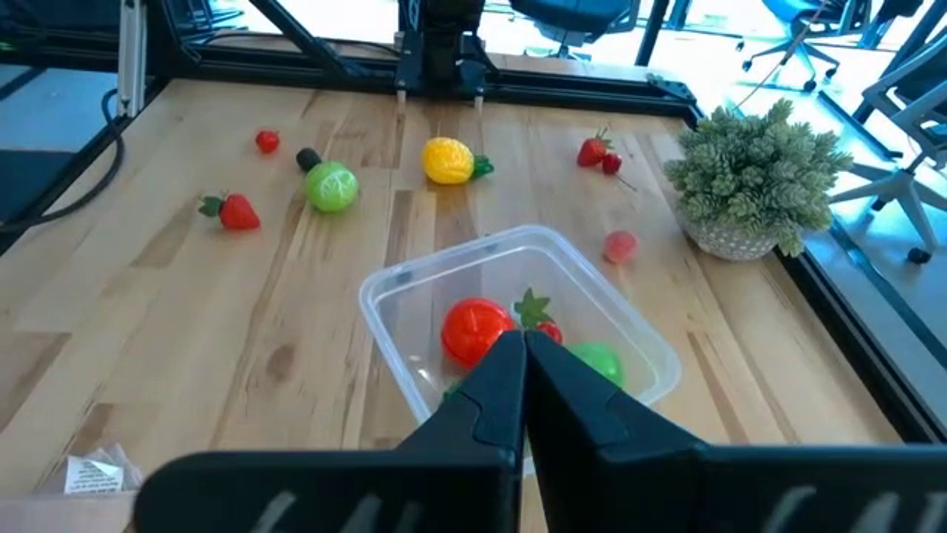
If you slide a sheet of paper up over the printed photo from its bottom edge, which of the red cherry at (268,138) or the red tomato-like fruit at (478,320) gets hidden first?
[A] the red tomato-like fruit
[B] the red cherry
A
Would the red tomato-like fruit at (478,320) need a longer hook than the red cherry at (268,138) to pull it in to the camera?
[A] yes
[B] no
B
To separate the red tomato-like fruit at (478,320) from the red cherry at (268,138) by inserting the gripper between them, on which side of the red cherry at (268,138) does it enter in the image, right or left?
[A] left
[B] right
B
Which way, right or left, should the robot turn its wrist to bring the red cherry at (268,138) to the middle of the picture?
[A] left
[B] right
A
To find the red tomato-like fruit at (478,320) in the image after spotting the green fruit at (330,184), should I look right or left?
[A] right
[B] left
A
For the green fruit at (330,184) to come late in a sideways sweep across the picture, which side should the sweep start on, left or right?
[A] right
[B] left
A
